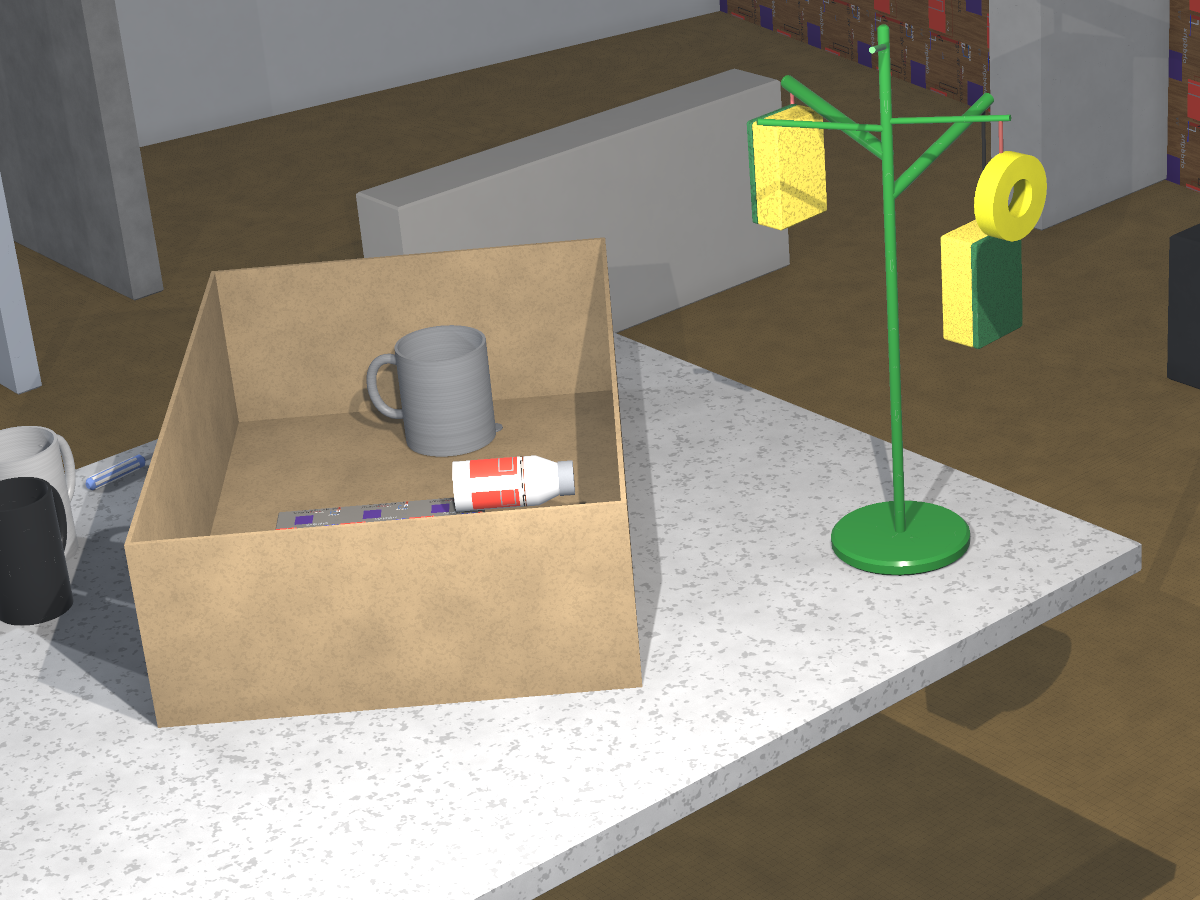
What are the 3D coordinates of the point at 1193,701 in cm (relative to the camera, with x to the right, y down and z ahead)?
(75.0, 31.8, 313.3)

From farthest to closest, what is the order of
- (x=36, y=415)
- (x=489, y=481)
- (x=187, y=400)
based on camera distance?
1. (x=36, y=415)
2. (x=187, y=400)
3. (x=489, y=481)

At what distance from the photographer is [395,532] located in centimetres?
196.9

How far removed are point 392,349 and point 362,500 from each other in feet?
0.727

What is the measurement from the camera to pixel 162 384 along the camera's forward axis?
4.330 meters

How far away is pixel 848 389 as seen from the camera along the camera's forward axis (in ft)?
13.369

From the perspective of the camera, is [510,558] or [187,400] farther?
[187,400]

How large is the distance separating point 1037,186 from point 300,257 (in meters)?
2.974

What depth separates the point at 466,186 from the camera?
4062mm

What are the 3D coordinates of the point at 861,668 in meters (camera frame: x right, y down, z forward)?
(0.214, 0.179, 2.034)

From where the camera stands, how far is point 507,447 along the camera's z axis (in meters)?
2.467

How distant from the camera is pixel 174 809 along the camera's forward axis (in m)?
1.927

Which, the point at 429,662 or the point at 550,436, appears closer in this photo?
the point at 429,662

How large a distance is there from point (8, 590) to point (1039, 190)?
3.163ft

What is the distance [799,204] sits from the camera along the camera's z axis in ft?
7.160

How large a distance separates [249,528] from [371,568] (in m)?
0.399

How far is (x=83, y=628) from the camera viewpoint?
86.82 inches

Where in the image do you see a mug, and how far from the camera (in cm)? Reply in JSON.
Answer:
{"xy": [440, 390], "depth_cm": 242.5}
